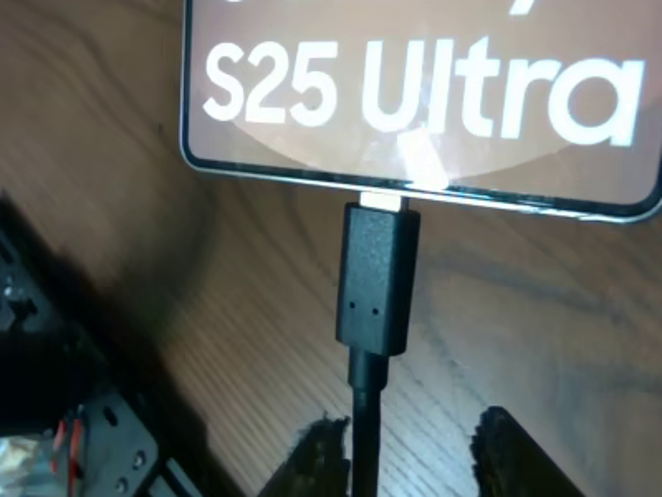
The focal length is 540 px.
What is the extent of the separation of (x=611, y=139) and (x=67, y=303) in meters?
0.38

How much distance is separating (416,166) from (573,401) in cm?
18.8

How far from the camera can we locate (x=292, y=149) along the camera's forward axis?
93mm

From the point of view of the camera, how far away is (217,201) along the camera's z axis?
0.36 metres

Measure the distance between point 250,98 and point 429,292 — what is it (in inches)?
7.61

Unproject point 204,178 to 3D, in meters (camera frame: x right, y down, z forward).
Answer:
(-0.082, -0.046, 0.366)

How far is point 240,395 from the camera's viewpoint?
0.32 meters

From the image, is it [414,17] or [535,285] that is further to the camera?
[535,285]

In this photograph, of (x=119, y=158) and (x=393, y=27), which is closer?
(x=393, y=27)

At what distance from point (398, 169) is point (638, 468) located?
199 millimetres

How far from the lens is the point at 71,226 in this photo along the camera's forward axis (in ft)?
1.39

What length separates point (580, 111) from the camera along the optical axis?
72 mm

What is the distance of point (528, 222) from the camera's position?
0.25 metres

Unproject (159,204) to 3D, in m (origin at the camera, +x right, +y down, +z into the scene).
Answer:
(-0.115, -0.030, 0.382)

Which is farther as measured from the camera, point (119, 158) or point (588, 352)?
point (119, 158)

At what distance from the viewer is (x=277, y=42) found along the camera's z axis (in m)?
0.09

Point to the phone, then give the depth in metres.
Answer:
[431,68], 0.081 metres

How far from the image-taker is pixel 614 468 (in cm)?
21.2
